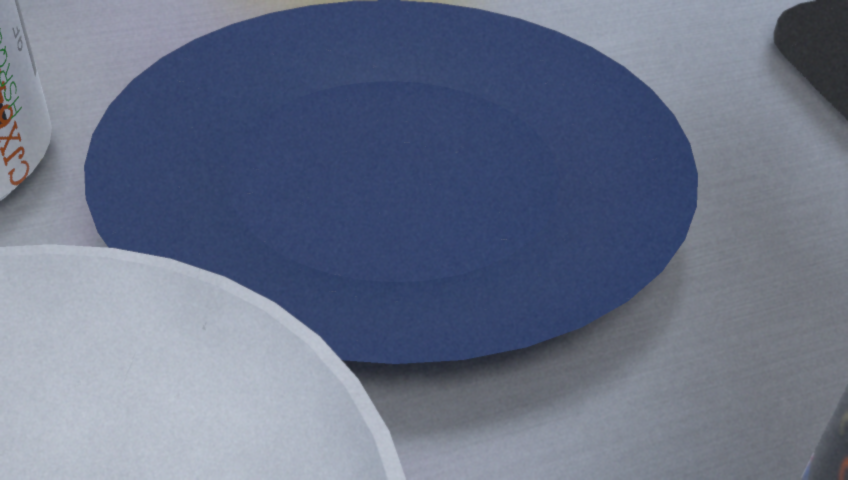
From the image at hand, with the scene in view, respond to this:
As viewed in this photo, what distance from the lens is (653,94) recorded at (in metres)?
0.31

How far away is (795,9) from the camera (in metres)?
0.37

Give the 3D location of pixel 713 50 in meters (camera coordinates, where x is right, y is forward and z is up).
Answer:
(0.111, 0.364, 0.073)

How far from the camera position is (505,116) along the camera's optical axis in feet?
1.04

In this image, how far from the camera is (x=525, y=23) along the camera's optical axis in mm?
343

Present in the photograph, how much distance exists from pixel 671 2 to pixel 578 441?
234mm

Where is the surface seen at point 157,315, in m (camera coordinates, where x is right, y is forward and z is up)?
(-0.058, 0.207, -0.016)

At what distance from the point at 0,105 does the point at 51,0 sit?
0.430ft

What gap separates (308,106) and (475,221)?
7.9cm

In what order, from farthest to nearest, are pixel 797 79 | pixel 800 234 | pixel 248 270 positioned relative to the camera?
pixel 797 79, pixel 800 234, pixel 248 270

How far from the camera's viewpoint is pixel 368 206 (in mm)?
279

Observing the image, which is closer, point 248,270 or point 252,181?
point 248,270

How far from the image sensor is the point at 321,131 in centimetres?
30.7

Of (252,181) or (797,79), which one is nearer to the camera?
(252,181)

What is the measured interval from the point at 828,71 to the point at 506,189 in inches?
5.33

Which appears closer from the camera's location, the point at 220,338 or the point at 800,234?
the point at 220,338

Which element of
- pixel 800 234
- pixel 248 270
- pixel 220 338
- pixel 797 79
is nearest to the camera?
pixel 220 338

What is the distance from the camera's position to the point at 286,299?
238 millimetres

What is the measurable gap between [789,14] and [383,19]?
0.16 meters

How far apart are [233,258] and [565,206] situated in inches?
3.84

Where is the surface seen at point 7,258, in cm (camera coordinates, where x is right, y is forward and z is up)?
(-8.9, 20.4, -0.4)

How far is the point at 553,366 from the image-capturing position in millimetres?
239

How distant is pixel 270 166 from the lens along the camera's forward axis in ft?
0.96
